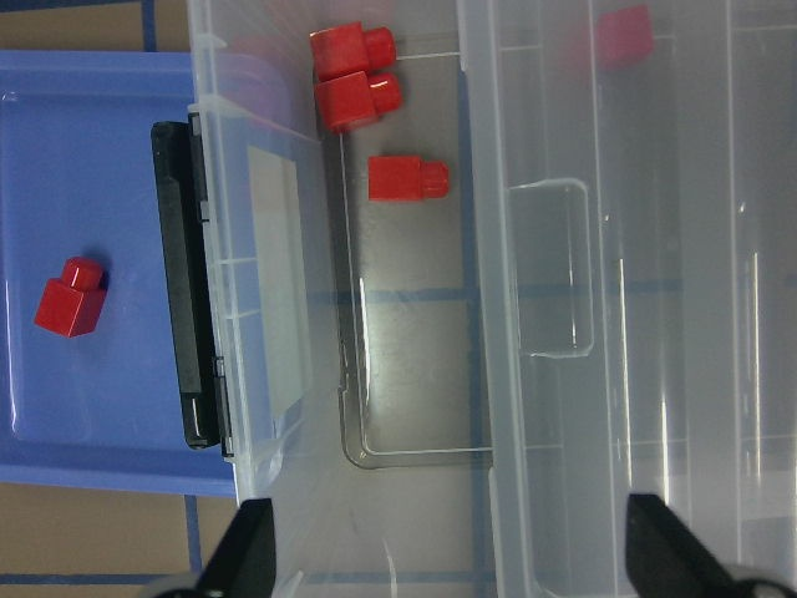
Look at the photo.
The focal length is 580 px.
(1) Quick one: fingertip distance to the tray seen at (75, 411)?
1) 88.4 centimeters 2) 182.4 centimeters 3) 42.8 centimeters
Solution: 3) 42.8 centimeters
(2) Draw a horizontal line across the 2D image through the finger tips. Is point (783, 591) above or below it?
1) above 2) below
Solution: 2) below
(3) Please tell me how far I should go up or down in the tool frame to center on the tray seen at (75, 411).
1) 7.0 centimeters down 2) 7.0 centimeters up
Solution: 1) 7.0 centimeters down
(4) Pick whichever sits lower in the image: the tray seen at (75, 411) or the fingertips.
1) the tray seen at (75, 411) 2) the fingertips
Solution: 2) the fingertips
